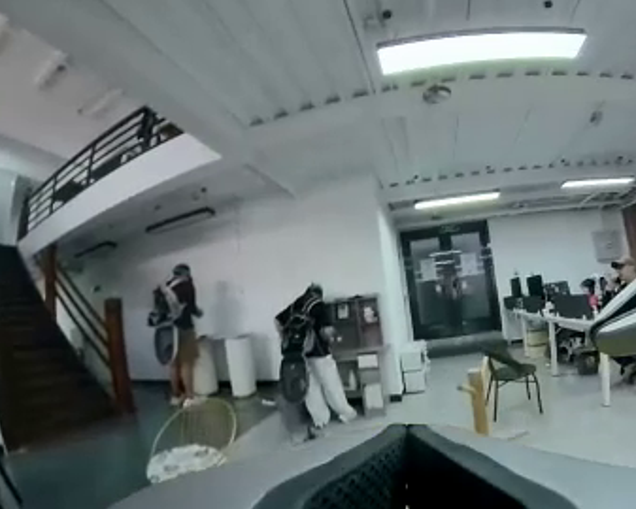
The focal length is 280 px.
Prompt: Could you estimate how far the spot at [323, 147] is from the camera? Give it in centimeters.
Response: 312.2 centimeters.

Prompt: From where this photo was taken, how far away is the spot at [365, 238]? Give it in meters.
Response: 3.451 meters.

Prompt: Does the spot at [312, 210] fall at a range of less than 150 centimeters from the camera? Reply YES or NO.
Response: NO.

